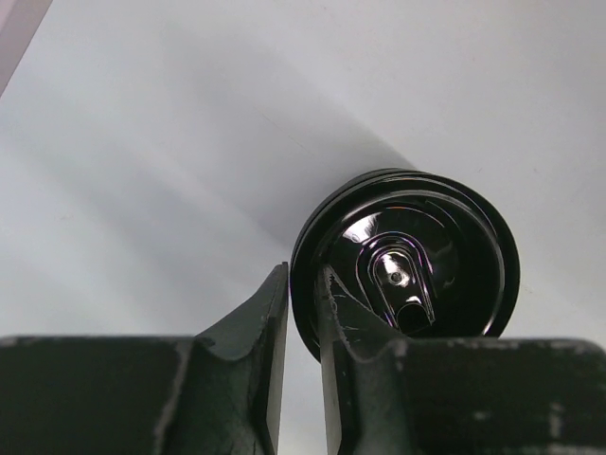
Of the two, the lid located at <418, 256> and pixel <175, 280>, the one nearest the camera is the lid located at <418, 256>.
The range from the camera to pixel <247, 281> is 26.1 cm.
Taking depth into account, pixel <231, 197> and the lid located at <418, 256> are 13.4 cm apart.
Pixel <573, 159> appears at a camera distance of 22.1 cm.
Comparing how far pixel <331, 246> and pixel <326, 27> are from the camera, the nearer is pixel <331, 246>.
